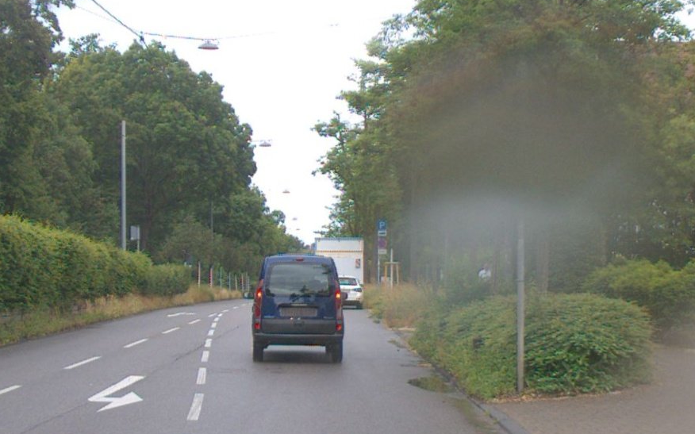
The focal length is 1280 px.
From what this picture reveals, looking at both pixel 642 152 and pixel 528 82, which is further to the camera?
pixel 642 152

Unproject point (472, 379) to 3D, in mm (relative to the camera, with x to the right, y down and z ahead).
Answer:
(1685, 2094, 17179)

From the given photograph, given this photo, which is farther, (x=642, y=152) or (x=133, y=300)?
(x=133, y=300)

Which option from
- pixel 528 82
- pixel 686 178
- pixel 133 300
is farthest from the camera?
pixel 133 300

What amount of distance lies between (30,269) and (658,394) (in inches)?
837

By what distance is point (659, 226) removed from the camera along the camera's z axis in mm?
38561

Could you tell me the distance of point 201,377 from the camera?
764 inches

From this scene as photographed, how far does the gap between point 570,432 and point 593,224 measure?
2304 centimetres

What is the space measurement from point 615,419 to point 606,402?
5.12 ft

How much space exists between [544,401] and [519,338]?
1.32m

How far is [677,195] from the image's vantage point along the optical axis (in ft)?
127

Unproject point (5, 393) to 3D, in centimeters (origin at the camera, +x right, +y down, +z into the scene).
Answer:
(-425, 210, 1605)

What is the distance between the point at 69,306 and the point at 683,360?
23.6 metres

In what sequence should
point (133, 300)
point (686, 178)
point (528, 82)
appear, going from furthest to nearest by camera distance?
point (133, 300) > point (686, 178) > point (528, 82)

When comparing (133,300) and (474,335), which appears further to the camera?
(133,300)

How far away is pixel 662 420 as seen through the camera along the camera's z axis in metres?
12.2

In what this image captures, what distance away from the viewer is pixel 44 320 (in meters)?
33.8

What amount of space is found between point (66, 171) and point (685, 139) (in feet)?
126

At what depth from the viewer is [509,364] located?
15862mm

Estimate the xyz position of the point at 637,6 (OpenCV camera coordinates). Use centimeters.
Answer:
(385, -266, 1698)

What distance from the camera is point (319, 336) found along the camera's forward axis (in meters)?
21.8

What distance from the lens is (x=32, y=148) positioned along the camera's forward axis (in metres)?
62.2

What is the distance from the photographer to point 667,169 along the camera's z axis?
3828 cm
